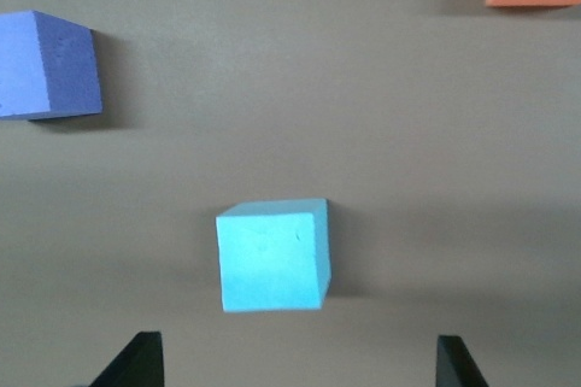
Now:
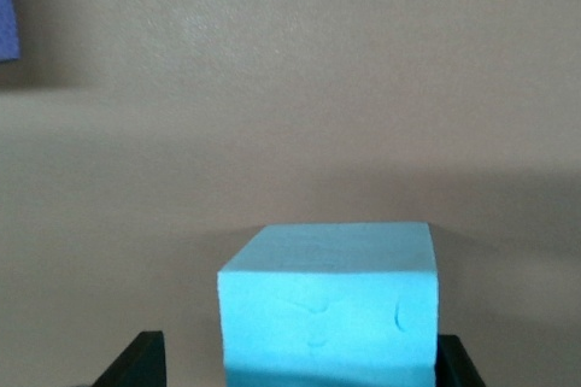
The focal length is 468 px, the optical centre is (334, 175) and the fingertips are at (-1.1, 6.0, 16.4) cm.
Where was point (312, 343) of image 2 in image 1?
[261, 249]
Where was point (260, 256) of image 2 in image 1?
[237, 211]
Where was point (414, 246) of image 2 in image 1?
[311, 206]
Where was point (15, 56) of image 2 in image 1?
[99, 111]
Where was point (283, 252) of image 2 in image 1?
[248, 210]
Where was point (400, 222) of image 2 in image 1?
[308, 198]
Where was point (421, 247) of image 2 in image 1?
[314, 206]
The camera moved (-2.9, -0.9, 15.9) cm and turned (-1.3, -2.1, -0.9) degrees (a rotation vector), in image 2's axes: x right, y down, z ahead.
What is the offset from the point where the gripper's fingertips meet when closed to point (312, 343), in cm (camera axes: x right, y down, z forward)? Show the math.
Match in image 1: (261, 249)
Lens distortion: small
Corrected for the turn = (261, 249) rotated by (1.3, 2.1, 0.9) degrees = (278, 237)
Disparity in y = 237 - 343 = -106 px
Pixels from centre = 237 - 175 = 62 px
Depth = (focal length * move down - pixels from centre * move ahead) / disparity = (468 * (-0.9) - 62 * 15.9) / (-106) = (-421.2 - 985.8) / (-106) = -1407 / (-106) = 13.3 cm
Right of the camera = (x - centre x) * depth / focal length = (312 - 334) * 13.3 / 468 = -0.6 cm
Down from the camera = (y - centre y) * depth / focal length = (343 - 175) * 13.3 / 468 = 4.8 cm
Offset = (right, down, depth) - fingertips = (-0.6, 4.8, 13.3) - (-1.1, 6.0, 16.4) = (0.5, -1.2, -3.1) cm
Between the fingers? maybe
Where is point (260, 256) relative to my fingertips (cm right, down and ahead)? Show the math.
Match in image 1: (237, 211)
Lens distortion: small
Corrected for the turn = (237, 211) rotated by (1.3, 2.1, 0.9) degrees = (254, 199)
Disparity in y = 199 - 256 = -57 px
Pixels from centre = 199 - 175 = 24 px
Depth = (focal length * move down - pixels from centre * move ahead) / disparity = (468 * (-0.9) - 24 * 15.9) / (-57) = (-421.2 - 381.6) / (-57) = -802.8 / (-57) = 14.1 cm
Right of the camera = (x - centre x) * depth / focal length = (260 - 334) * 14.1 / 468 = -2.2 cm
Down from the camera = (y - centre y) * depth / focal length = (256 - 175) * 14.1 / 468 = 2.4 cm
Offset = (right, down, depth) - fingertips = (-2.2, 2.4, 14.1) - (-1.1, 6.0, 16.4) = (-1.1, -3.6, -2.3) cm
Between the fingers? no
